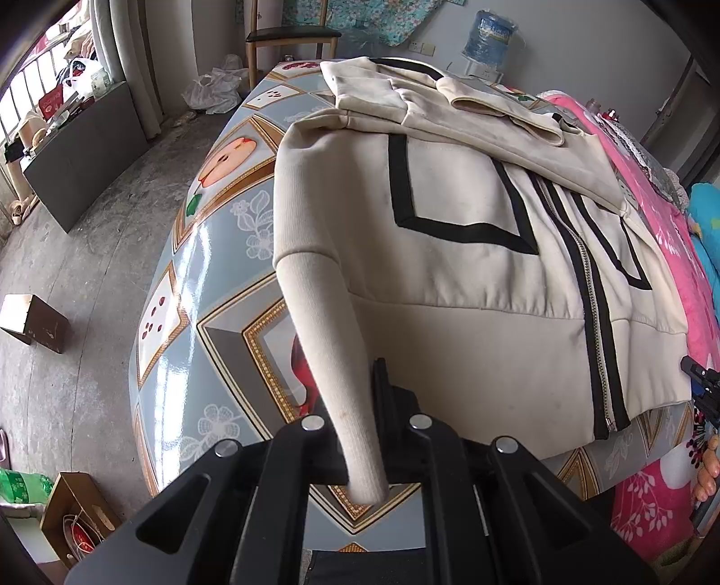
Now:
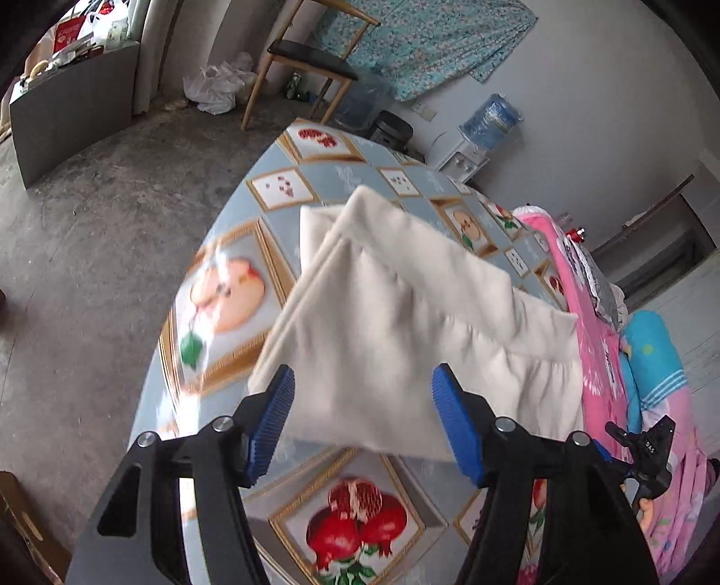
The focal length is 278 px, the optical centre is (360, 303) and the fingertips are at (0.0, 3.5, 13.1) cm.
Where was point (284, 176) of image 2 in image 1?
[272, 90]
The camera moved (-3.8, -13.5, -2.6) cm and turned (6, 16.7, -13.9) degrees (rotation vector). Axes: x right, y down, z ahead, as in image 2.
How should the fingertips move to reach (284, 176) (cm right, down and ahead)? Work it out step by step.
In image 1: (272, 90)
Lens distortion: too large to triangulate
Depth by eye ≈ 29.5 cm
Right of the camera ≈ -8.9 cm
Down from the camera ≈ -15.0 cm
From the fingertips = (right, down, depth) - fingertips = (-8.9, -15.0, 29.5) - (0.0, 3.5, 13.1) = (-8.9, -18.5, 16.4) cm
Between the fingers? no
